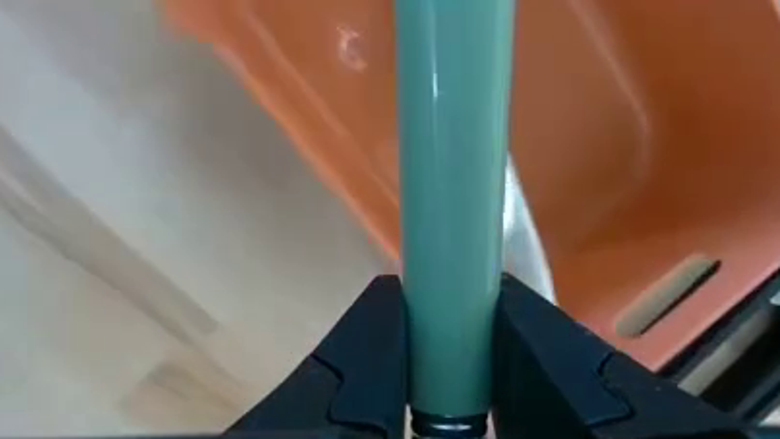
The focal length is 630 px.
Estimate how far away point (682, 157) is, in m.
0.257
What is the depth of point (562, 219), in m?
0.274
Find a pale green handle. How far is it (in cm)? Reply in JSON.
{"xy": [455, 109], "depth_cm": 8.1}
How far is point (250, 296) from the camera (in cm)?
25.7
